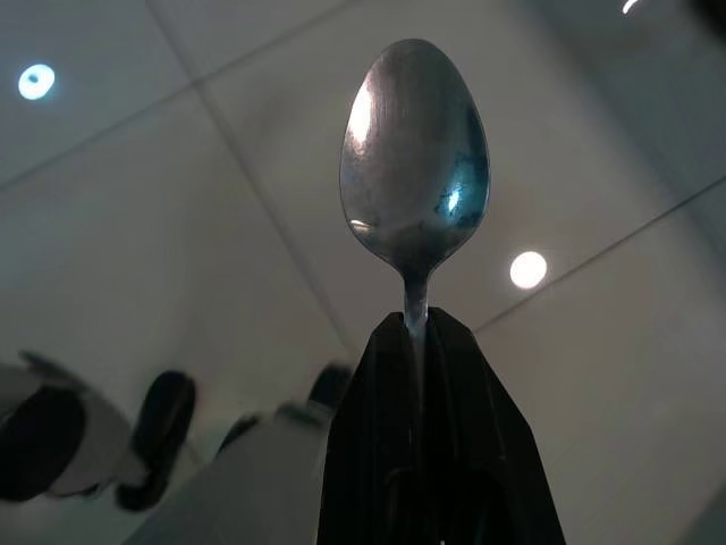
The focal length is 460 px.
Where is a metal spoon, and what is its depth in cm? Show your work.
Pixel: (415, 160)
Endpoints: (340, 196), (488, 196)
Size in pixels = 488 - 340 = 148 px
Real size ~ 4.0 cm
Distance = focal length * real size / size in pixels = 460 * 4.0 / 148 = 12.4 cm
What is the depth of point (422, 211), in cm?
11.5
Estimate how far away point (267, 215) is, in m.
0.75
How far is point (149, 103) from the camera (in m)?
0.80
